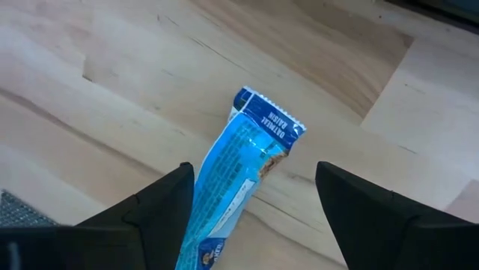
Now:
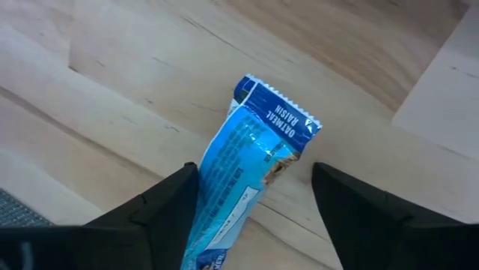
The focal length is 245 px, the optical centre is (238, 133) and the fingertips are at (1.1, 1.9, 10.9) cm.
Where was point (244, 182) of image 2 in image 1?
[243, 175]
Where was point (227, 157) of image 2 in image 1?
[229, 155]
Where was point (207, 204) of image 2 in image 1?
[211, 195]
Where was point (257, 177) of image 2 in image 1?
[254, 170]
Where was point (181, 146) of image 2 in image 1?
[185, 147]
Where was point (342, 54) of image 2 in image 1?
[321, 71]
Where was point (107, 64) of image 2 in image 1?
[120, 75]
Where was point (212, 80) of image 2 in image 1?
[213, 90]
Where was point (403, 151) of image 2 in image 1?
[370, 149]
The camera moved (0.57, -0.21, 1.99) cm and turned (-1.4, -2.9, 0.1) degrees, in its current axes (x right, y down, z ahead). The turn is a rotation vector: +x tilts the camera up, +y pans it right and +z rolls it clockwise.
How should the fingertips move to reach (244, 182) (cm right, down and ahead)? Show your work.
Same point in image 1: (243, 175)
Lens distortion: small
With the camera's turn undone = (243, 175) rotated by (1.4, 2.9, -0.1) degrees = (255, 169)
Disparity in y = 169 - 182 = -13 px
Pixels from centre = 169 - 133 = 36 px
Depth = (focal length · move down - pixels from centre · move ahead) / disparity = (245 · (-0.21) - 36 · 1.99) / (-13) = (-51.45 - 71.64) / (-13) = -123.09 / (-13) = 9.5 cm
Right of the camera = (x - centre x) · depth / focal length = (244 - 238) · 9.5 / 245 = 0.2 cm
Down from the camera = (y - centre y) · depth / focal length = (182 - 133) · 9.5 / 245 = 1.9 cm
From the fingertips = (right, down, depth) - fingertips = (0.2, 1.9, 9.5) - (1.1, 1.9, 10.9) = (-0.9, 0.0, -1.4) cm
Between the fingers? yes
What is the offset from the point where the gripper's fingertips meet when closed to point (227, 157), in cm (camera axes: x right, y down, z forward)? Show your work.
Same point in image 1: (229, 155)
Lens distortion: small
With the camera's turn undone = (229, 155) rotated by (1.4, 2.9, -0.1) degrees = (241, 149)
Disparity in x = 241 - 227 = 14 px
Pixels from centre = 241 - 238 = 3 px
Depth = (focal length · move right - pixels from centre · move ahead) / disparity = (245 · 0.57 - 3 · 1.99) / 14 = (139.65 - 5.97) / 14 = 133.68 / 14 = 9.5 cm
Right of the camera = (x - centre x) · depth / focal length = (227 - 238) · 9.5 / 245 = -0.4 cm
Down from the camera = (y - centre y) · depth / focal length = (157 - 133) · 9.5 / 245 = 0.9 cm
From the fingertips = (right, down, depth) - fingertips = (-0.4, 0.9, 9.5) - (1.1, 1.9, 10.9) = (-1.5, -1.0, -1.4) cm
Between the fingers? maybe
